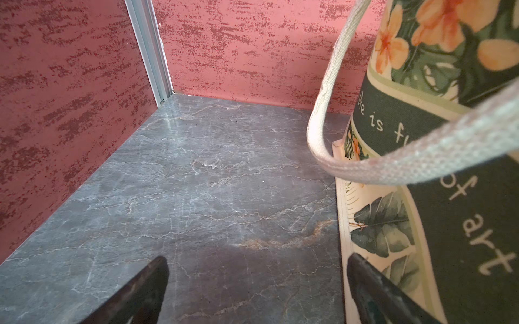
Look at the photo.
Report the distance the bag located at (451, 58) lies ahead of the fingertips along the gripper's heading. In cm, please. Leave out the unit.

4

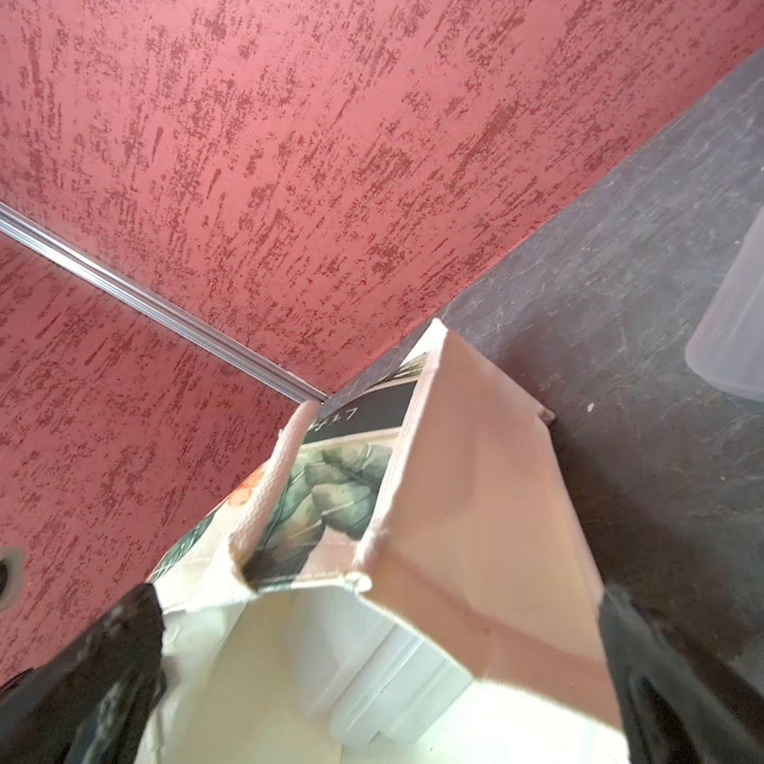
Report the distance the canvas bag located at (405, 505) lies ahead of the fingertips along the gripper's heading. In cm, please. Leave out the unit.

7

